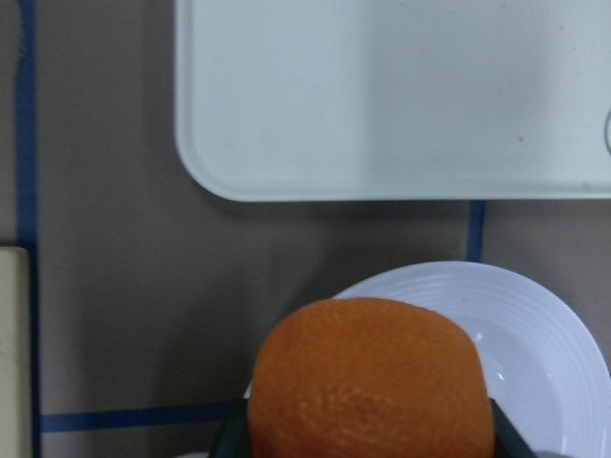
What's the horizontal offset of the plate at x=545, y=371 from the tool tip in this view?

0.107 metres to the right

What's the distance to the orange from the camera position?

about 0.131 metres

If the end effector should aim straight at the orange, what in-plane move is needed?

0.000 metres to the right / 0.018 metres up

How much approach distance remains between the fingertips and the plate at x=545, y=371?

about 0.093 metres

